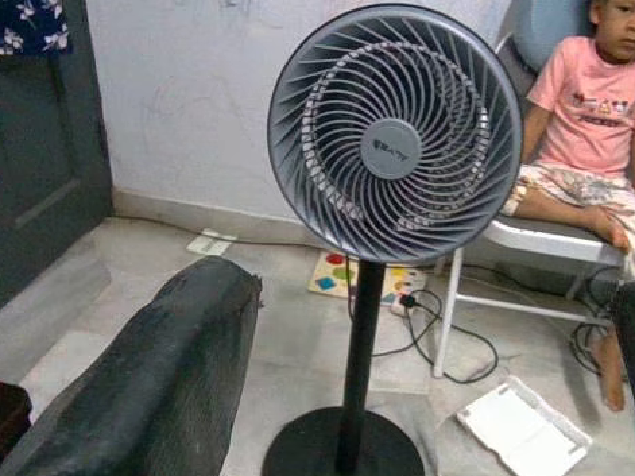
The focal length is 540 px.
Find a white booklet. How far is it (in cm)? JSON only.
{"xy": [535, 441], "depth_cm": 108.9}
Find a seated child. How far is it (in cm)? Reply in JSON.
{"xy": [599, 93], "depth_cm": 110.8}
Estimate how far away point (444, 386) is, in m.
1.196
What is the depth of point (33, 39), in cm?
103.4
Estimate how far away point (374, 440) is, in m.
1.038
